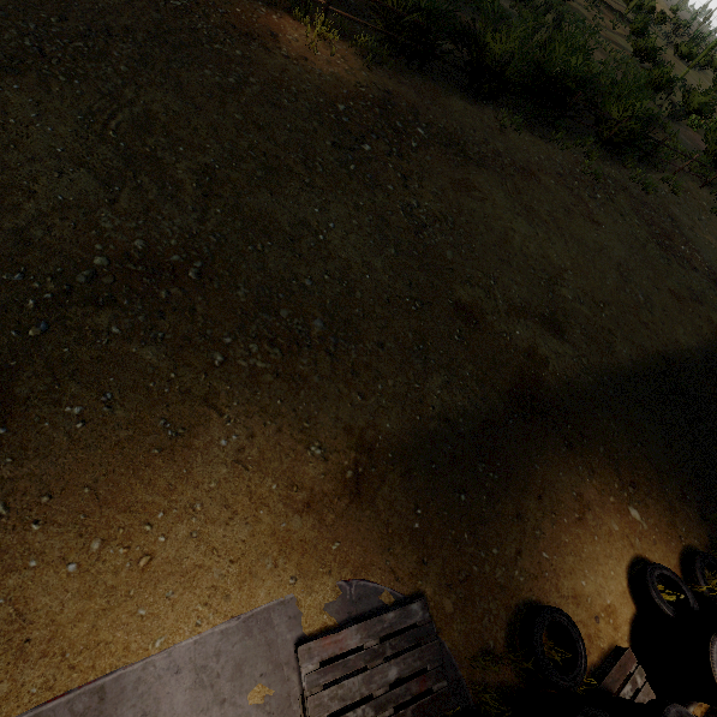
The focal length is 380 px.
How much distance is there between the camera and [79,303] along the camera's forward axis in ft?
11.4

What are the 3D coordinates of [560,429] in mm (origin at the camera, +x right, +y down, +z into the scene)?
(2833, 1000, 5329)

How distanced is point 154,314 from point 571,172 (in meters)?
11.4

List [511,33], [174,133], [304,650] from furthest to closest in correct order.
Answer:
[511,33] > [174,133] > [304,650]

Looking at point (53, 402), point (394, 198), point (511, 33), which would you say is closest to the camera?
point (53, 402)

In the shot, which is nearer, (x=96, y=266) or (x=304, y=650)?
(x=304, y=650)

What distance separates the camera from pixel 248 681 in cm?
275

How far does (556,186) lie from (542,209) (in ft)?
5.68

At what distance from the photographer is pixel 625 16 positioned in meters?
45.0

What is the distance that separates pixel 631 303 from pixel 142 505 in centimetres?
927

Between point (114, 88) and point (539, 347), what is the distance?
6.74m

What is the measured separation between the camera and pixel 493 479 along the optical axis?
447 centimetres

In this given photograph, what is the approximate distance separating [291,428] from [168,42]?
6.14 meters

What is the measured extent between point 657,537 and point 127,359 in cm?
685

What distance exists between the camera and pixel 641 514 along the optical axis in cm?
527

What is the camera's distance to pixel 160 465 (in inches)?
125

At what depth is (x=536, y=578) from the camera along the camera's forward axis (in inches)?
161

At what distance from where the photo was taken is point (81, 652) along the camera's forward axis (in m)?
2.51

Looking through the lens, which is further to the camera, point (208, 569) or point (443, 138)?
point (443, 138)

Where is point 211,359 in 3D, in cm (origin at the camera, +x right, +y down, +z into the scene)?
(-142, 2, 374)

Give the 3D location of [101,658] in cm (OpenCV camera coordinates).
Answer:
(-170, 199, 253)

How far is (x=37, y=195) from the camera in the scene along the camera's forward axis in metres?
3.78

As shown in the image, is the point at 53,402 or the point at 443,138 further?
the point at 443,138
